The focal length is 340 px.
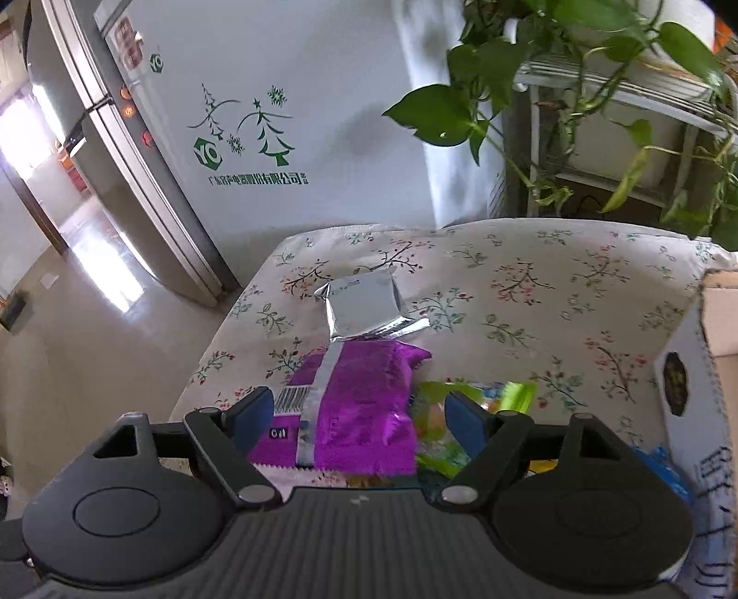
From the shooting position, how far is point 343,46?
21.9cm

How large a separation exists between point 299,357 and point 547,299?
205 mm

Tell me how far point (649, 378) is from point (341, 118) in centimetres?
33.6

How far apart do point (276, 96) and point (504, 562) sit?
38.0 centimetres

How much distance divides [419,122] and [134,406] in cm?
83.2

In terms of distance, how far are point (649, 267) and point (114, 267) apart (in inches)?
68.15

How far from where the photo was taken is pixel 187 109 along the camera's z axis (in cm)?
37.3

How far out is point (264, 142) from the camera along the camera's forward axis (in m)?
0.358

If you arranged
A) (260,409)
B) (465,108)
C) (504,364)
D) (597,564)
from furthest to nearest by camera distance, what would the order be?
(504,364)
(465,108)
(260,409)
(597,564)

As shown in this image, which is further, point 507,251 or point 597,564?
point 507,251

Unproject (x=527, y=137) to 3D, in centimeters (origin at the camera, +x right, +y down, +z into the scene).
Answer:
(25.3, -26.9, 42.2)

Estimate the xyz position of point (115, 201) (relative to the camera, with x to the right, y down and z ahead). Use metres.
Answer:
(-0.630, -0.294, 0.686)

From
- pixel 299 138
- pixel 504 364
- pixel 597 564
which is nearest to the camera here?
pixel 597 564

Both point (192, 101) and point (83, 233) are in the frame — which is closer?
point (192, 101)

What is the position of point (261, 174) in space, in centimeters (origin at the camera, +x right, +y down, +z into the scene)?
(-12.7, -18.4, 40.9)

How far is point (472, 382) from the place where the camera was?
21.7 cm

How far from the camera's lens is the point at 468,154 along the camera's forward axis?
34.6 cm

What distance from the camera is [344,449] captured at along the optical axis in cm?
15.1

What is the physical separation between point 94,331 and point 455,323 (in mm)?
1264

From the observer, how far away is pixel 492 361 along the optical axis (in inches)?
8.82

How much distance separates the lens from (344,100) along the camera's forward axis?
0.867ft

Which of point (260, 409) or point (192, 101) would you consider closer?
point (260, 409)

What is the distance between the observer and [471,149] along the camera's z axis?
0.348 m
